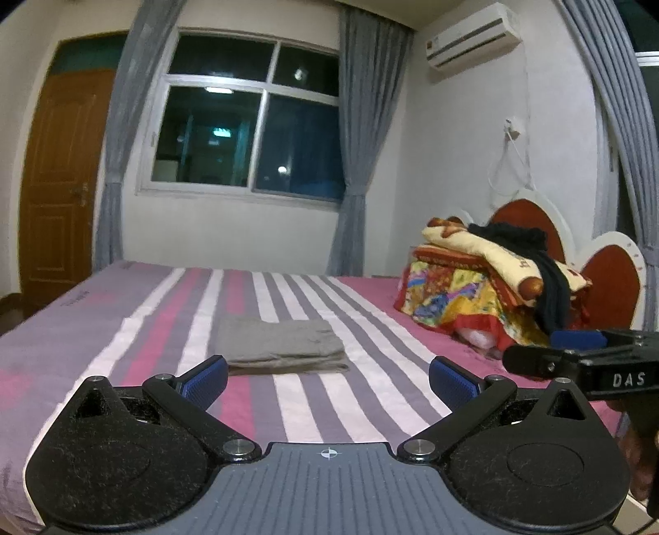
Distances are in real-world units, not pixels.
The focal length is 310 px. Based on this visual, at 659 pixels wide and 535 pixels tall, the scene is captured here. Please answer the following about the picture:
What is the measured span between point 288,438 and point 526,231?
974 mm

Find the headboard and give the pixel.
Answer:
(531, 222)

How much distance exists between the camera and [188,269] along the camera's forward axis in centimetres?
137.6

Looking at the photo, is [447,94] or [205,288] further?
[447,94]

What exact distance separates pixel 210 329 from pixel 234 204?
1.534 meters

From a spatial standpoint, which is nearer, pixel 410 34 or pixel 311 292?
pixel 311 292

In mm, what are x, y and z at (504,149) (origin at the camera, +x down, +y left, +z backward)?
(-773, -949, -1364)

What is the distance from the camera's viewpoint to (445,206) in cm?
188.1

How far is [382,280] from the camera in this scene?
173.5cm

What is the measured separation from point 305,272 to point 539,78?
2.094m

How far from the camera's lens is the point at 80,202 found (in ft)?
5.186

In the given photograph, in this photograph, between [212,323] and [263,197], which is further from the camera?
[263,197]

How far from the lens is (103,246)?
64.49 inches

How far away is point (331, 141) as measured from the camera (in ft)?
7.418

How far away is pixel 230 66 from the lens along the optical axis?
5.994 feet

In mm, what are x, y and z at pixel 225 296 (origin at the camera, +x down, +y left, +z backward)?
(25, 388, -1063)

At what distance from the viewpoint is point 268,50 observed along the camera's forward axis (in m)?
1.891

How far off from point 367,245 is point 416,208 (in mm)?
512
